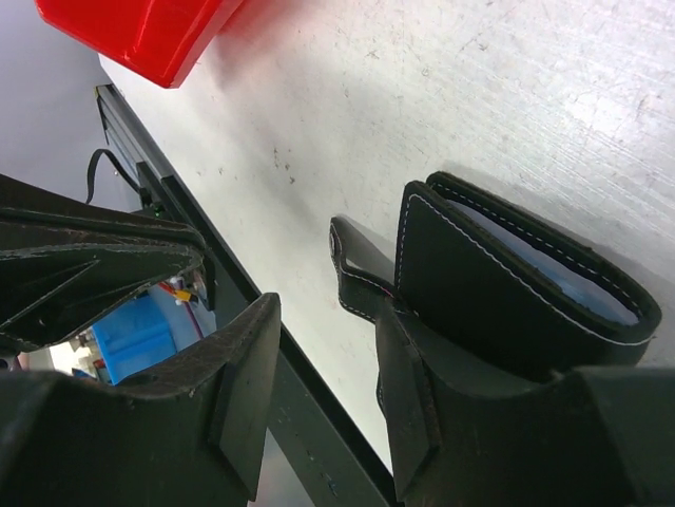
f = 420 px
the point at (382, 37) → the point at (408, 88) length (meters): 0.02
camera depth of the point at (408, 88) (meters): 0.13
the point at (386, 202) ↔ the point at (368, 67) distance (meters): 0.05
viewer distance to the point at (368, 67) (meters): 0.14
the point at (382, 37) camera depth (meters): 0.13
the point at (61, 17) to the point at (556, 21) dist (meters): 0.22
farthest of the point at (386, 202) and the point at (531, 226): point at (386, 202)
